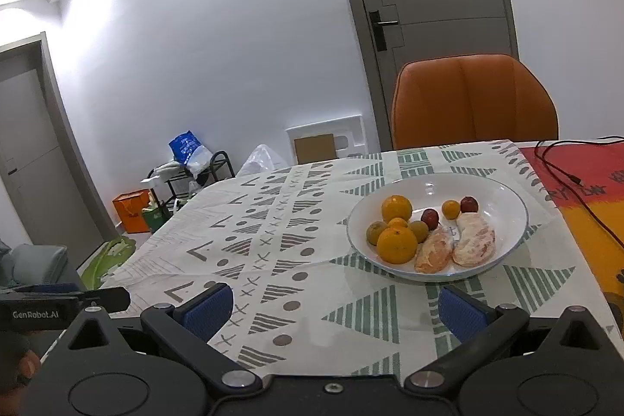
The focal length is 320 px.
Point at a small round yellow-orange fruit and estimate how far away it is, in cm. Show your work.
Location: (397, 244)
Edges: (377, 246), (416, 246)
Span in the image = 416 - 377 = 39 px
Physical span: about 4.2 cm
Distance from the camera = focal length * physical span / span in the image = 320 * 4.2 / 39 = 34.5 cm
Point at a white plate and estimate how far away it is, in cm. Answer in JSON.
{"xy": [502, 207], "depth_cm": 34.6}
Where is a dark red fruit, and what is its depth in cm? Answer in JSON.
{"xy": [431, 217], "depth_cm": 36.9}
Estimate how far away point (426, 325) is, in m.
0.27
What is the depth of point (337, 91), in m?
1.76
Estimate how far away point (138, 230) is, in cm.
238.7
